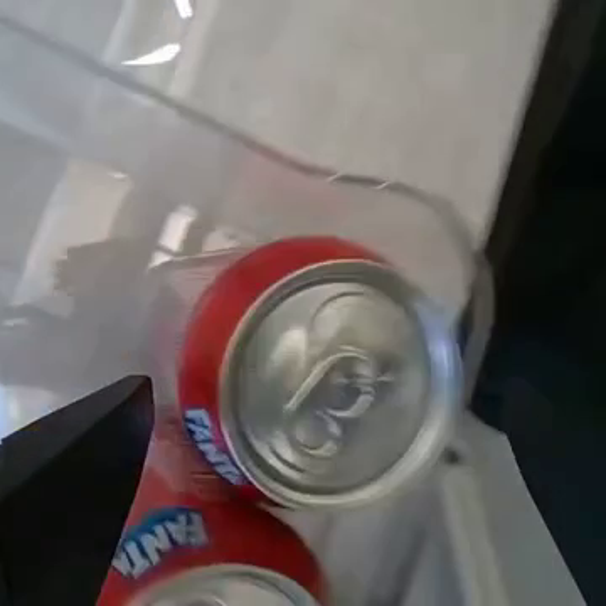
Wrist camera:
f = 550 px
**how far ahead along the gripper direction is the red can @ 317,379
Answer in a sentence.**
That'd be 14 mm.

